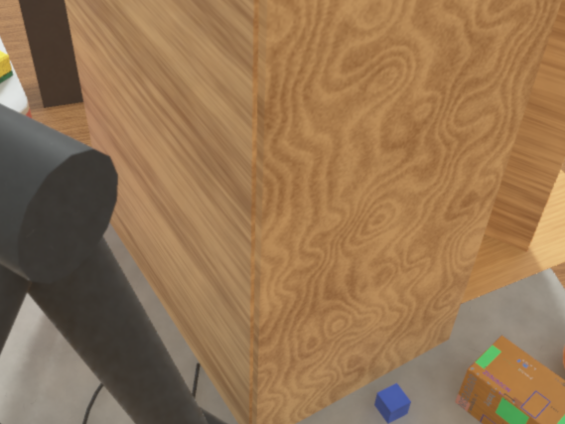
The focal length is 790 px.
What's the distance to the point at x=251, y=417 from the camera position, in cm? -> Around 79.3 cm
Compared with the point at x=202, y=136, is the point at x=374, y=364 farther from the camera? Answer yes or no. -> Yes
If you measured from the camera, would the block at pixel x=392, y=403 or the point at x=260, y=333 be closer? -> The point at x=260, y=333
